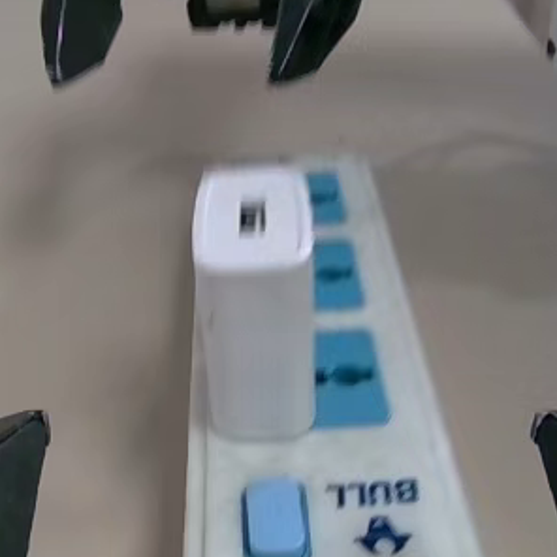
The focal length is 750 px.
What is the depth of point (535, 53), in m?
0.376
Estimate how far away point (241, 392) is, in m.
0.152
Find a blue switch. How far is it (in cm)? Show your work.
Position in the image: (275, 518)
Opposite edges: (243, 523), (307, 523)
Apparent size = 307 - 243 = 64 px
Actual size ≈ 1.2 cm
Distance = focal length * actual size / apparent size = 750 * 1.2 / 64 = 14.1 cm
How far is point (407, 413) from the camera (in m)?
0.163
